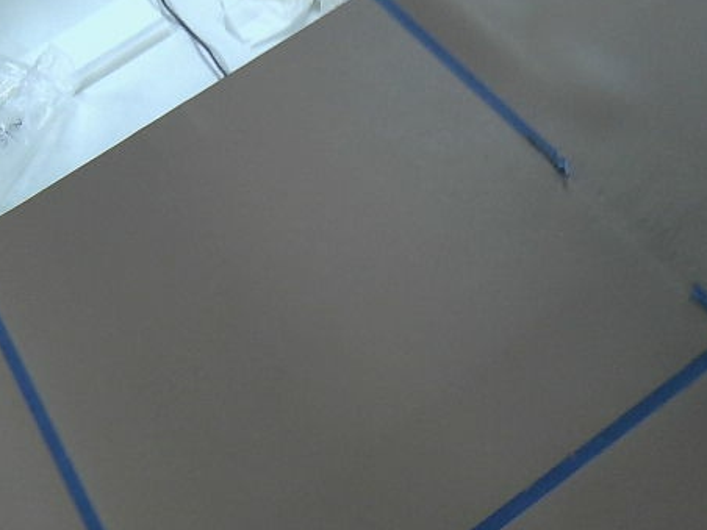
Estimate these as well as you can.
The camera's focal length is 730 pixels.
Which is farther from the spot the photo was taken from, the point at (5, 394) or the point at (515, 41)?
That's the point at (515, 41).
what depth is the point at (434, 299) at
The camera is 51.6 centimetres from the point at (434, 299).
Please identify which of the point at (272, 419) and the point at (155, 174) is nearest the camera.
It looks like the point at (272, 419) is nearer.
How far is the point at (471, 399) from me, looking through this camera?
47.6 centimetres, roughly.
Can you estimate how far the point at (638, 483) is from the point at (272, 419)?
About 22.9 centimetres, straight-line.
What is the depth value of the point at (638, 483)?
It's roughly 44.9 centimetres from the lens.
